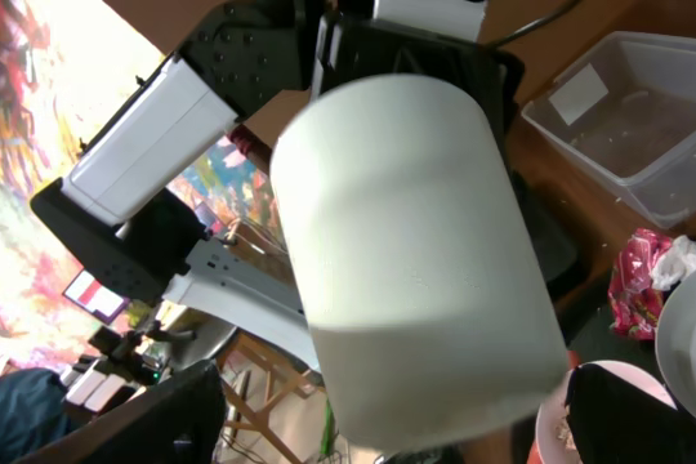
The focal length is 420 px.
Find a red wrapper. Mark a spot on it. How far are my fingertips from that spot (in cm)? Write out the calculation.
Where the fingertips would meet: at (396, 384), depth ~ 9.5 cm
Red wrapper: at (637, 302), depth ~ 43.0 cm
Forward = object depth - fingertip depth = 43.0 - 9.5 = 33.5 cm
Right of the fingertips ~ 24.9 cm
Down from the fingertips ~ 3.9 cm
Straight-line distance = sqrt(forward**2 + right**2 + down**2) = sqrt(33.5**2 + 24.9**2 + 3.9**2) = 41.9 cm
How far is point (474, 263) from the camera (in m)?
0.097
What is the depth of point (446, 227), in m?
0.100
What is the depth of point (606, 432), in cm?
8.0
